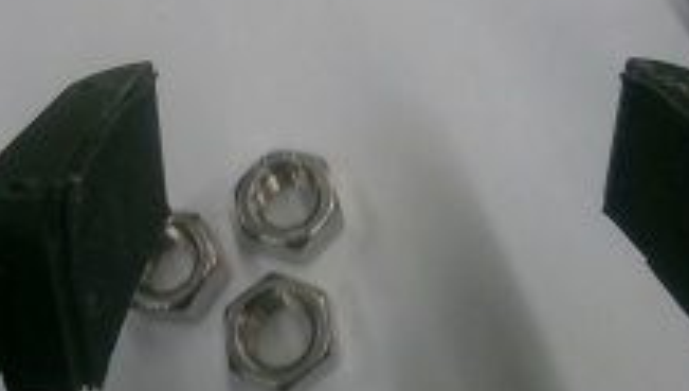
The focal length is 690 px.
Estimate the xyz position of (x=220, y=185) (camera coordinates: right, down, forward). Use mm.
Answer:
(-28, -2, 157)

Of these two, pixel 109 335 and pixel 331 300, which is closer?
pixel 109 335

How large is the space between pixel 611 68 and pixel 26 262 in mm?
136

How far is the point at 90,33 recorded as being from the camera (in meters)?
0.18

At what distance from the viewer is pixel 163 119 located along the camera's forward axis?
0.541 ft

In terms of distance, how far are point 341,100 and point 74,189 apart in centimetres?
9.7

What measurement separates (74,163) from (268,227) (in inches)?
2.69

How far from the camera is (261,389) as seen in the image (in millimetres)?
141

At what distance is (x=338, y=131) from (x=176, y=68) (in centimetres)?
4.5

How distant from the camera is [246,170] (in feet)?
0.52

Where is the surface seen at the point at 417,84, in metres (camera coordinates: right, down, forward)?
(0.017, -0.027, 0.163)

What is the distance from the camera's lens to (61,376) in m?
0.08

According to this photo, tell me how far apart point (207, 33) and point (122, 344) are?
0.08 metres

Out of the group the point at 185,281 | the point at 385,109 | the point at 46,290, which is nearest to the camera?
the point at 46,290

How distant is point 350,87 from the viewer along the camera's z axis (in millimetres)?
164

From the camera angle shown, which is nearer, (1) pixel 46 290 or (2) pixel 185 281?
(1) pixel 46 290

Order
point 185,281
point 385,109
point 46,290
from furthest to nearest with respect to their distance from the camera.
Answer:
1. point 385,109
2. point 185,281
3. point 46,290

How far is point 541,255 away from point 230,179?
70mm

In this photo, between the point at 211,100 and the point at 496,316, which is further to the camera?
the point at 211,100

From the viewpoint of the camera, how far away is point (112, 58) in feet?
0.57

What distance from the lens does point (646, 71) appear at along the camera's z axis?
0.10 m

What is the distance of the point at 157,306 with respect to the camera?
0.14 metres

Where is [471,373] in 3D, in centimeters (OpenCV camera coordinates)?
(2.5, 3.4, 13.9)
